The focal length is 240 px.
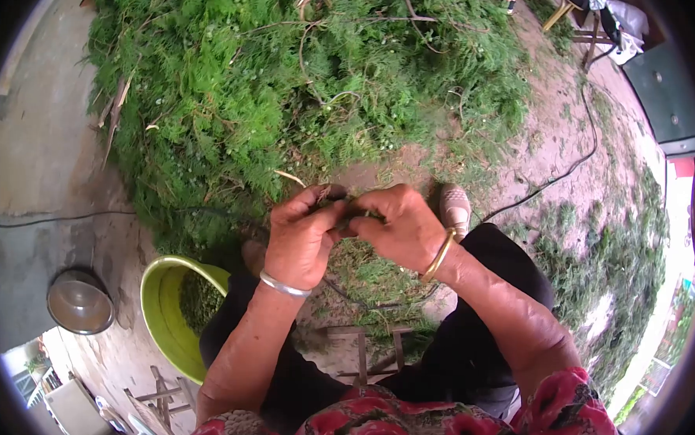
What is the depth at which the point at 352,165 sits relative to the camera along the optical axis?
26.81 inches

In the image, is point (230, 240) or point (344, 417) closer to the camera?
point (344, 417)

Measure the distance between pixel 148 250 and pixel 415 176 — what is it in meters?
1.033

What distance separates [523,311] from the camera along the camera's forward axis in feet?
0.614

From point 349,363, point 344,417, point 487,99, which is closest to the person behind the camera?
point 344,417

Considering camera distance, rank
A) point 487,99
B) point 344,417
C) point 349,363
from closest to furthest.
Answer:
point 344,417, point 487,99, point 349,363

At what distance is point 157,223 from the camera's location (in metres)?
0.683

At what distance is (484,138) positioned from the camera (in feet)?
2.124

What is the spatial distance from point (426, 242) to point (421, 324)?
567mm

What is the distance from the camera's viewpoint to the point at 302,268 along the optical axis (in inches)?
9.09

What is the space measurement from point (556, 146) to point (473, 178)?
0.436m

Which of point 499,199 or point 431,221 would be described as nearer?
point 431,221

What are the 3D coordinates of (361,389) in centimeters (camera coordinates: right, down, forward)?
(2.5, 28.5, 32.5)

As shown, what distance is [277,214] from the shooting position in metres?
0.252

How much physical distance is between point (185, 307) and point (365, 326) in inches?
25.84

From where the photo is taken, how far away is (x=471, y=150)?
25.63 inches

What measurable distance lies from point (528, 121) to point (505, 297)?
787 mm

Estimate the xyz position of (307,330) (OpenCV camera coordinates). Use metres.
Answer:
(-0.127, 0.364, 0.711)

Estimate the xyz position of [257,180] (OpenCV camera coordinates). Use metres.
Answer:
(-0.226, -0.091, 0.570)

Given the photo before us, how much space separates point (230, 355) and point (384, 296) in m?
0.544

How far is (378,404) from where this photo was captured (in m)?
0.223

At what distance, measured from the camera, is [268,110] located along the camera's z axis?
557 millimetres
